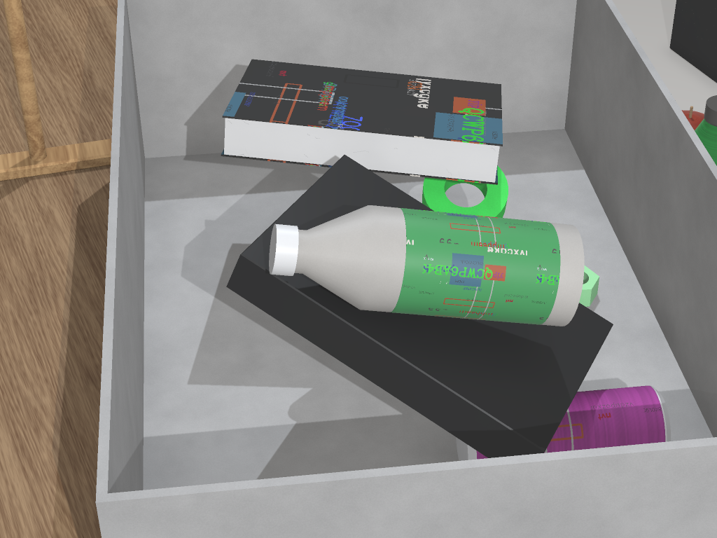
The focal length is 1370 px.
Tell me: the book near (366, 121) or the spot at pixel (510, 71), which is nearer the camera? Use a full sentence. Of the book near (366, 121) and the spot at pixel (510, 71), the camera is closer to the book near (366, 121).
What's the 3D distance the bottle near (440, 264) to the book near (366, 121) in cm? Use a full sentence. The straight-line distance between the bottle near (440, 264) and the book near (366, 121) is 22.0 cm.
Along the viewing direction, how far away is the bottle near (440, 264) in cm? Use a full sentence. The bottle near (440, 264) lies at roughly 79.8 cm from the camera.
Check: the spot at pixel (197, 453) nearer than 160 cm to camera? Yes
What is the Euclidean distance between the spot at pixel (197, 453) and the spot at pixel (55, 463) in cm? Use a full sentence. The Euclidean distance from the spot at pixel (197, 453) to the spot at pixel (55, 463) measures 9.6 cm.
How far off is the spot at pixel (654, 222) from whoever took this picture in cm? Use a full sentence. In camera coordinates, the spot at pixel (654, 222) has a depth of 103.2 cm.
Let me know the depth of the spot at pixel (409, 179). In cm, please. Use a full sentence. Along the camera's viewing axis, the spot at pixel (409, 179) is 120.8 cm out.
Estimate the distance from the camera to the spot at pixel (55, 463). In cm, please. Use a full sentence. From the lens, the spot at pixel (55, 463) is about 92.9 cm away.
